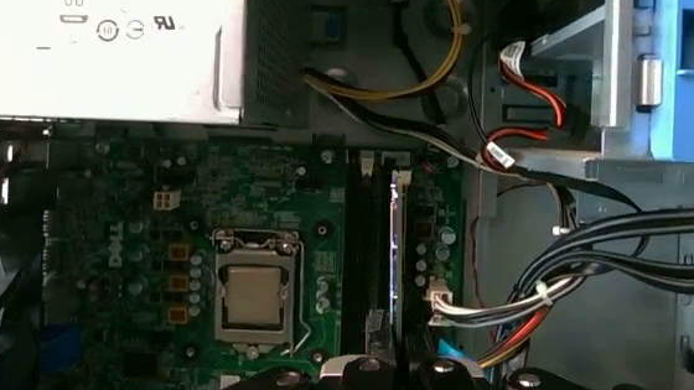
The physical length of the CPU socket comes to roughly 68 millimetres.
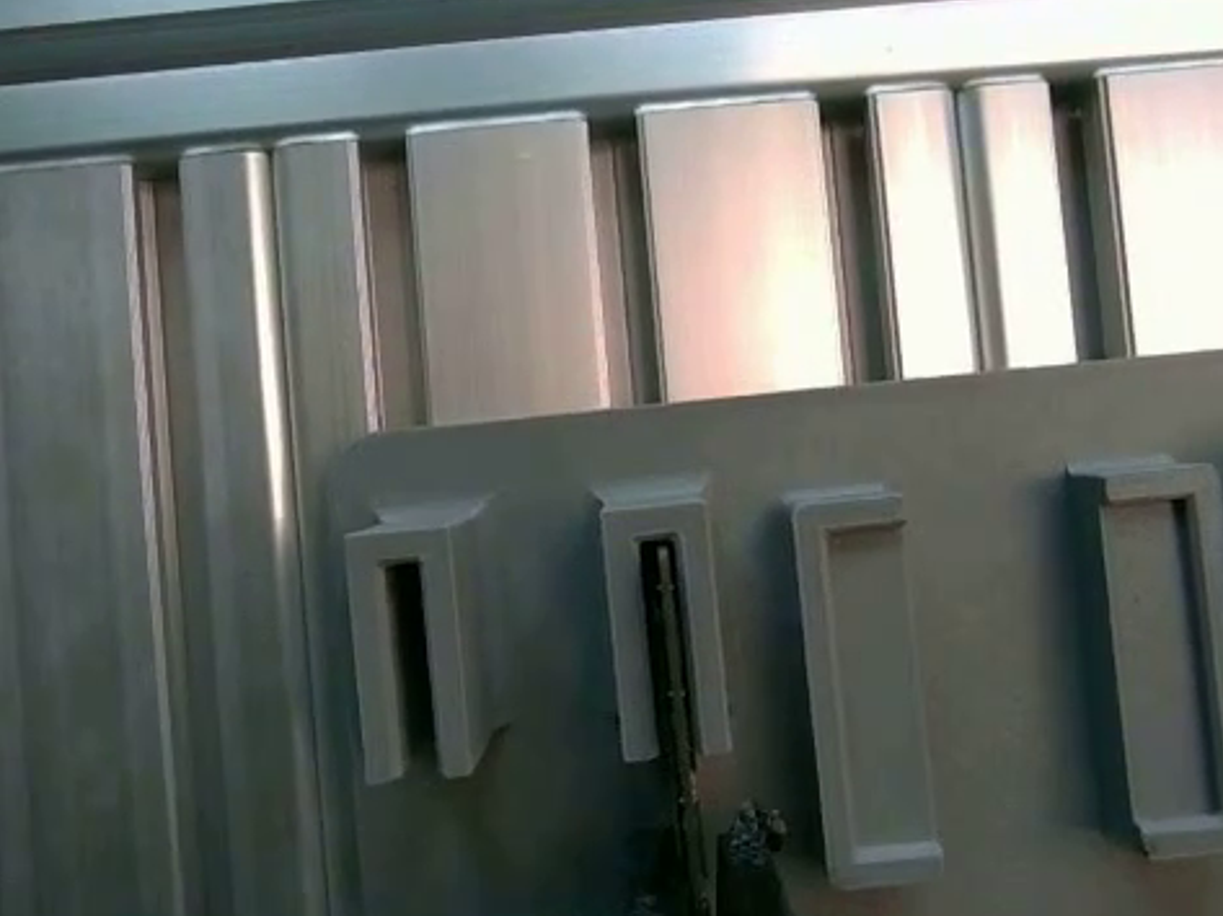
The physical length of the grey holder block at <851, 526> comes to roughly 60 millimetres.
